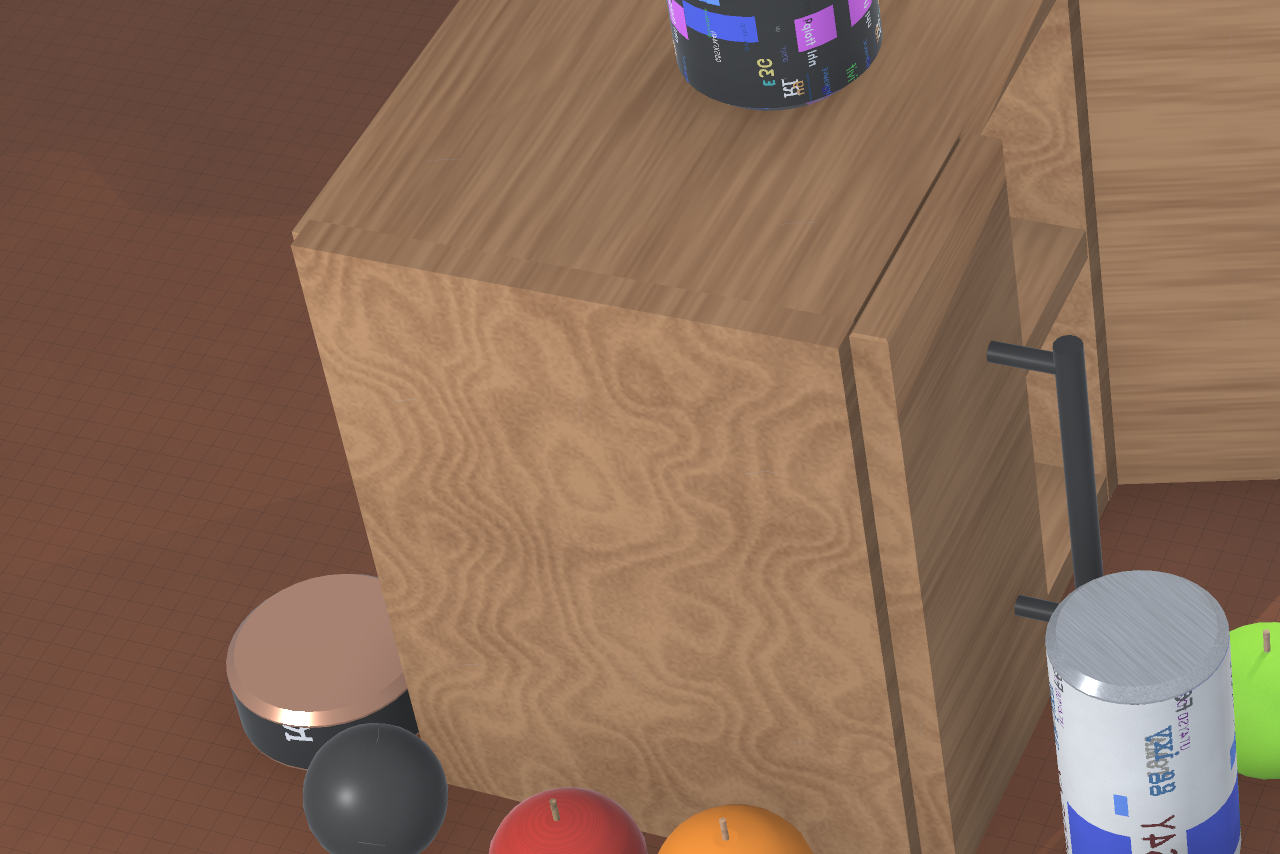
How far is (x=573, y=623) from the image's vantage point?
1.47 metres

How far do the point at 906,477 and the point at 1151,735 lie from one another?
14.2 cm

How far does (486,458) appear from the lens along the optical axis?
1422mm

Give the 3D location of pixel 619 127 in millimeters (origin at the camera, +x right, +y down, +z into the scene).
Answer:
(-7, -107, 1409)

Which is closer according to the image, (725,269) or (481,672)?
(725,269)

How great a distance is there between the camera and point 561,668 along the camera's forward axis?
58.66 inches

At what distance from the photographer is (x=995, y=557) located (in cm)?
145.9

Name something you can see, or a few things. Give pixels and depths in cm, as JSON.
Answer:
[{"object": "ball", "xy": [375, 792], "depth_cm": 150.8}]

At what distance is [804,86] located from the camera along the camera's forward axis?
139.0 cm

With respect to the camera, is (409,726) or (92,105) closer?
(409,726)

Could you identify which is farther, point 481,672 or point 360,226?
point 481,672

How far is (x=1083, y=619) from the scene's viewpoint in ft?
4.67

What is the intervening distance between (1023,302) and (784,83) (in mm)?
174

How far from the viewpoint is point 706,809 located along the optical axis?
1513 mm

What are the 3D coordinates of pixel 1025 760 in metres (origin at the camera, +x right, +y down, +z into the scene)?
(0.151, 0.131, 1.540)

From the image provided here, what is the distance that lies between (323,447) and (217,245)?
0.16 meters

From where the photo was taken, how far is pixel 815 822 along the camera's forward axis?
149.0cm

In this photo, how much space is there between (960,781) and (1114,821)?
0.204 ft
